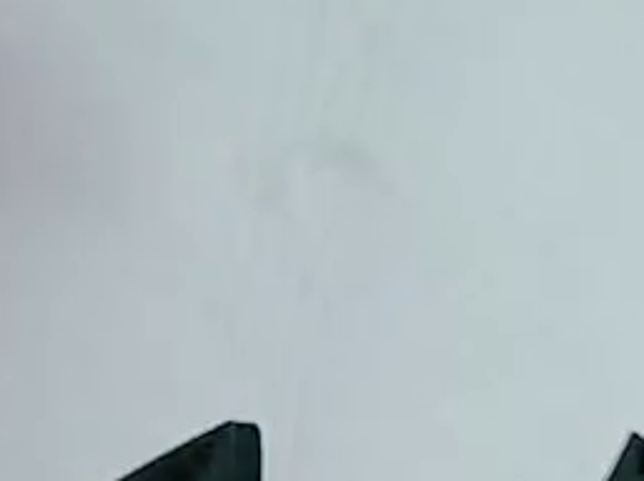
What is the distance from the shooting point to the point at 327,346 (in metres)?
0.24

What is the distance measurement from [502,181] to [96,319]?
3.75 inches

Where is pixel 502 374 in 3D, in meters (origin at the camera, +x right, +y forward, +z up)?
(0.040, 0.251, -0.030)

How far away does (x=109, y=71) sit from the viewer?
243mm

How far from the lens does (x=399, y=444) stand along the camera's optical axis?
245 mm

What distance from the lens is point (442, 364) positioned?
0.25 metres

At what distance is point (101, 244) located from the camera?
0.24 metres

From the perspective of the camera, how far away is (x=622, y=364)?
0.842 ft

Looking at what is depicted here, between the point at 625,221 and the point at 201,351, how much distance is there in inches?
4.01

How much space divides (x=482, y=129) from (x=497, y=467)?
7.6 centimetres

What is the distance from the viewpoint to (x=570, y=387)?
0.25m

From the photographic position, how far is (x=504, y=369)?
252 mm

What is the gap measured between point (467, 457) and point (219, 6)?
113mm

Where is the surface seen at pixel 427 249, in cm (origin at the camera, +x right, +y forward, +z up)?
(2.3, 25.2, -0.2)

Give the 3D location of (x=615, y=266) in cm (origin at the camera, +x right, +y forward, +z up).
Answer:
(6.7, 25.9, -0.6)

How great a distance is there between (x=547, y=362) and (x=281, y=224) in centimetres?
6.8

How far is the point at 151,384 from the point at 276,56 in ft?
0.25

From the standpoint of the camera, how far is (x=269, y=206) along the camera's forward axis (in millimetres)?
246
